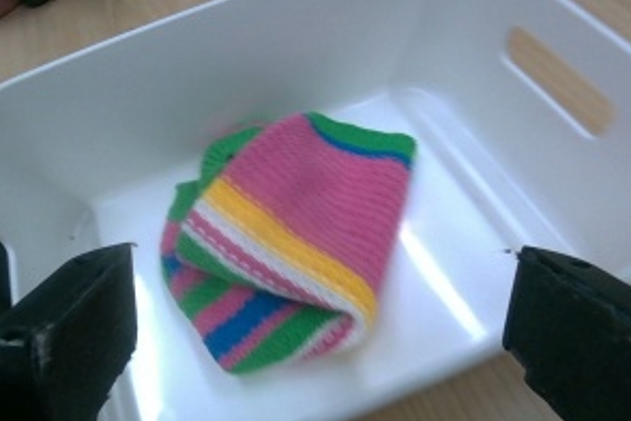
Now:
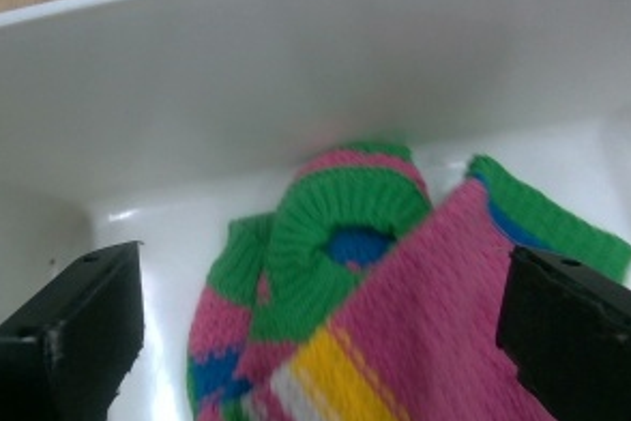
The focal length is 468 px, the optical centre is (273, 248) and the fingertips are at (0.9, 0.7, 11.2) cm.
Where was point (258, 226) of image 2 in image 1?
[193, 184]
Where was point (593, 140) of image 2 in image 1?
[385, 97]
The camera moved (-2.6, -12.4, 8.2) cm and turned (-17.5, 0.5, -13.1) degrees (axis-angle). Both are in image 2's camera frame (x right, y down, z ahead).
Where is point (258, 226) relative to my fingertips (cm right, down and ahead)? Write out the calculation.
Match in image 1: (193, 184)
Lens distortion: small
With the camera's turn undone = (193, 184) rotated by (17.5, -0.5, 13.1) degrees = (216, 8)
Parallax in y = 8 - 226 = -218 px
Pixels from centre = 8 - 248 = -240 px
Depth = (focal length * move down - pixels from centre * move ahead) / parallax = (468 * (-12.4) - (-240) * 8.2) / (-218) = (-5803.2 - (-1968)) / (-218) = -3835.2 / (-218) = 17.6 cm
Right of the camera = (x - centre x) * depth / focal length = (258 - 273) * 17.6 / 468 = -0.6 cm
Down from the camera = (y - centre y) * depth / focal length = (226 - 248) * 17.6 / 468 = -0.8 cm
Offset = (right, down, depth) - fingertips = (-0.6, -0.8, 17.6) - (0.9, 0.7, 11.2) = (-1.5, -1.5, 6.4) cm
Would closing now pinch that exact spot? no
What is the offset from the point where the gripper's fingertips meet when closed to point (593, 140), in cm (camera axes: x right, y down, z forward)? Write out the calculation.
Match in image 1: (385, 97)
Lens distortion: small
With the camera's turn undone = (385, 97) rotated by (17.5, -0.5, 13.1) degrees = (452, -46)
Parallax in y = -46 - 140 = -186 px
Pixels from centre = -46 - 248 = -294 px
Depth = (focal length * move down - pixels from centre * move ahead) / parallax = (468 * (-12.4) - (-294) * 8.2) / (-186) = (-5803.2 - (-2410.8)) / (-186) = -3392.4 / (-186) = 18.2 cm
Right of the camera ~ 12.6 cm
Down from the camera ~ -4.2 cm
Offset = (right, down, depth) - fingertips = (12.6, -4.2, 18.2) - (0.9, 0.7, 11.2) = (11.7, -4.9, 7.0) cm
Would closing now pinch that exact spot? no
